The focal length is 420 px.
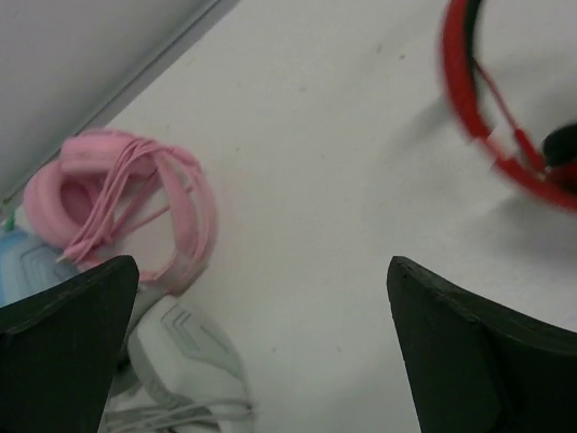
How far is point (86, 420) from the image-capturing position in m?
0.11

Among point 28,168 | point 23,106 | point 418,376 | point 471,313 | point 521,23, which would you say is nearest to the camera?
point 471,313

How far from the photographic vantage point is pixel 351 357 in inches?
15.30

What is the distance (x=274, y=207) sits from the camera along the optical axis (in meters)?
0.45

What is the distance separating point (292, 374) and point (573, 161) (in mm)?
290

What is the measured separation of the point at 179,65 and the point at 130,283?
0.45m

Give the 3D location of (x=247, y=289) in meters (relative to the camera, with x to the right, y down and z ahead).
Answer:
(-0.042, 0.076, 0.439)

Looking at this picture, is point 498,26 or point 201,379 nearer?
point 201,379

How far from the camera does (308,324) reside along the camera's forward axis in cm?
40.9

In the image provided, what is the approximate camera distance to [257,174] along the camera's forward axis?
462mm

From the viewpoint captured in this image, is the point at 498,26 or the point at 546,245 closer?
the point at 546,245

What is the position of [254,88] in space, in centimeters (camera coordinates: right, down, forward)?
(-3.9, -14.8, 48.7)

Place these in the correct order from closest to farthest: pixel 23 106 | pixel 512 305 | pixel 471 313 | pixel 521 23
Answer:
pixel 471 313 < pixel 512 305 < pixel 521 23 < pixel 23 106

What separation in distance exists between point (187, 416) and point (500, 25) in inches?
17.95

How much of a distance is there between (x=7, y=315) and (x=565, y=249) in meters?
0.39

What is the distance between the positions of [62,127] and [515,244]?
0.61 metres

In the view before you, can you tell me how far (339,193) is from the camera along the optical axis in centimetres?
42.4

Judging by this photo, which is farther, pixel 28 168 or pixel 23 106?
pixel 28 168

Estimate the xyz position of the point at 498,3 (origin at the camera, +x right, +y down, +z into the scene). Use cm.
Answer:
(20.1, -20.3, 40.6)

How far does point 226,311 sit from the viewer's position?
0.44 m

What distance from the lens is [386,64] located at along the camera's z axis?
1.425 ft

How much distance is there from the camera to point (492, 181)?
376mm

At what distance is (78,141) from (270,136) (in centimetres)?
20.3
